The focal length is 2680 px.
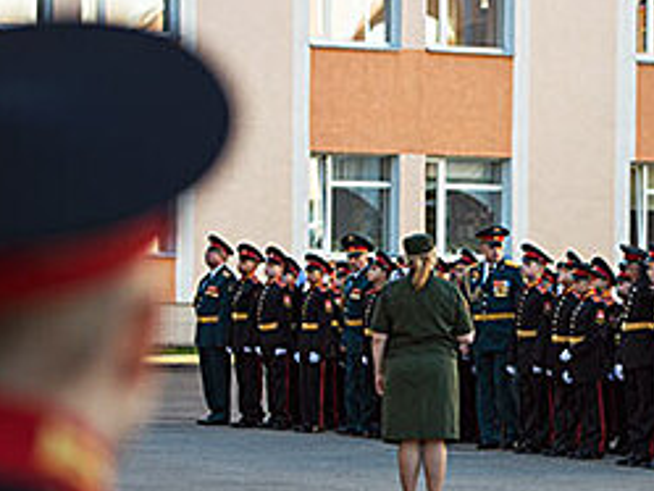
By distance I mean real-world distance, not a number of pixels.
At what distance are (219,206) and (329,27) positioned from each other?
3411mm

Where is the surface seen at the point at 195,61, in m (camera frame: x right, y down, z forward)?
(-0.11, -0.16, 2.30)

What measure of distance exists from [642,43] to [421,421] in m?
26.6

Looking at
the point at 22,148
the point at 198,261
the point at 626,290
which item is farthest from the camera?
the point at 198,261

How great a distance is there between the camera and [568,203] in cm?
4194

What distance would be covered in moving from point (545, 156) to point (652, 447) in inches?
772

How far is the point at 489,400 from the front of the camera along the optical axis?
24.7 m

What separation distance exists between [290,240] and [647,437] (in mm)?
17910

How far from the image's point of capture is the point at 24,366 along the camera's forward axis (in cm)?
217

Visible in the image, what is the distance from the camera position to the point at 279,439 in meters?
25.2

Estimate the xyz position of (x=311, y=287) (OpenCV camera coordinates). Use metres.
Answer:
(-0.16, 0.43, 27.37)

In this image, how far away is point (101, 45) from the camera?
89.3 inches

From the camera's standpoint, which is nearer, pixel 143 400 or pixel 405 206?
pixel 143 400

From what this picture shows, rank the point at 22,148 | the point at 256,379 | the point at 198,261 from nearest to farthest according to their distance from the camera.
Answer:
the point at 22,148 < the point at 256,379 < the point at 198,261

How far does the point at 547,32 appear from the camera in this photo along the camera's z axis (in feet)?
136

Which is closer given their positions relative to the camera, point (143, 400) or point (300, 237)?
point (143, 400)

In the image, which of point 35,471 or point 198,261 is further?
point 198,261

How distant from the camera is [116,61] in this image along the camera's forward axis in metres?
2.24

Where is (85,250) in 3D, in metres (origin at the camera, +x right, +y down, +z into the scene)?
(-0.19, 0.00, 2.16)

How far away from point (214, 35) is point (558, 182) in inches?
245

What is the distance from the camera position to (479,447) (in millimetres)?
24451

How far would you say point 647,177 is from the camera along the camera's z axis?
140 ft

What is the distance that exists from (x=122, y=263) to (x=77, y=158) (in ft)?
0.42
